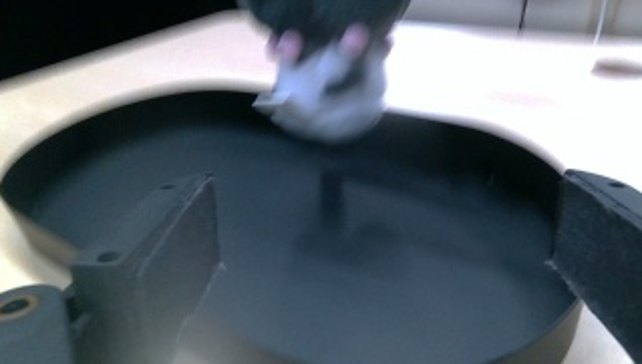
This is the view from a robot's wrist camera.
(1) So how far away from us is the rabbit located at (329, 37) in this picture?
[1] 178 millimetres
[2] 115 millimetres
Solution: [1] 178 millimetres
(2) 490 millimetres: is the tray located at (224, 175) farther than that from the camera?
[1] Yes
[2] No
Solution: [2] No
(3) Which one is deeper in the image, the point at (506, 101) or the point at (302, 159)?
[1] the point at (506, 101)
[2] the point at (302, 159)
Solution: [1] the point at (506, 101)
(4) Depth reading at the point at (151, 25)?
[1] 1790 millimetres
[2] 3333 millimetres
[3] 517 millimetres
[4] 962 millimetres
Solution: [4] 962 millimetres
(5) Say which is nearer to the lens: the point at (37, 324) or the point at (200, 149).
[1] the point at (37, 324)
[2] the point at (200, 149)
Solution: [1] the point at (37, 324)
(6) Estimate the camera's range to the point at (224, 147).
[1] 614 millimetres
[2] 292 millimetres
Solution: [2] 292 millimetres
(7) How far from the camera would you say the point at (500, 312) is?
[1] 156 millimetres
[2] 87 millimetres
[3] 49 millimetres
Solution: [1] 156 millimetres
